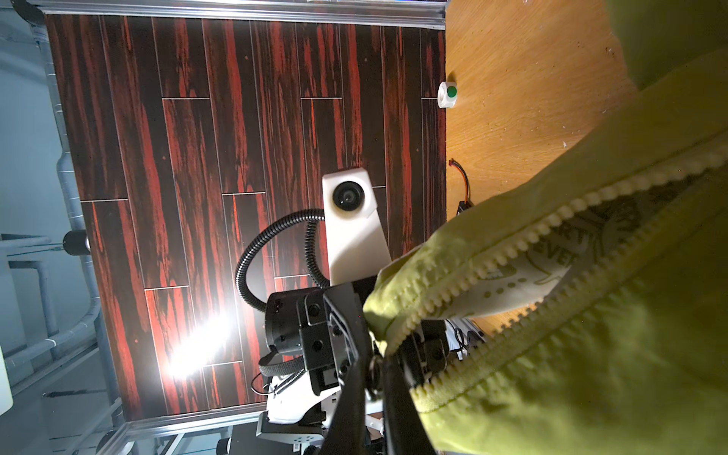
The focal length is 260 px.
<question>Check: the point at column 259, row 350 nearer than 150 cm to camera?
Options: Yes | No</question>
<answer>Yes</answer>
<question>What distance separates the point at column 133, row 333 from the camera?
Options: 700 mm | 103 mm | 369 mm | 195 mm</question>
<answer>700 mm</answer>
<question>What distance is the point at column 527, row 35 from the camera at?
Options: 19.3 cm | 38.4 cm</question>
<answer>38.4 cm</answer>
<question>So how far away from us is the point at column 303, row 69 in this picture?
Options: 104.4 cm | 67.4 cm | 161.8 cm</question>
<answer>67.4 cm</answer>
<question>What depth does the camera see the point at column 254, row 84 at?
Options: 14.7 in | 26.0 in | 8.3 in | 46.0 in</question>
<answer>26.0 in</answer>
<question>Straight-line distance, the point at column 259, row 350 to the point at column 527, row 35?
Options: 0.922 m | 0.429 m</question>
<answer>0.922 m</answer>
